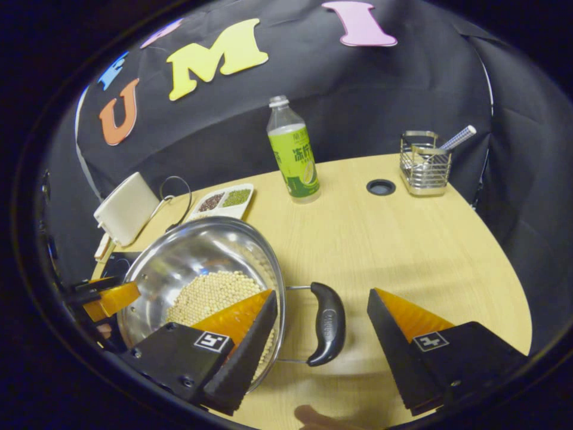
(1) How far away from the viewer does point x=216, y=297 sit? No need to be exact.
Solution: 23 cm
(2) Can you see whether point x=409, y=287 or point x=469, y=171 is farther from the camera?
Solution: Point x=469, y=171
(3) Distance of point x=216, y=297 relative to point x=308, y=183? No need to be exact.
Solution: 25 cm
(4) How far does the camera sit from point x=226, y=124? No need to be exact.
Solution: 54 cm
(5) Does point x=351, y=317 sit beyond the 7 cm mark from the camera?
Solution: Yes
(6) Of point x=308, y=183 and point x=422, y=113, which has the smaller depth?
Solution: Point x=308, y=183
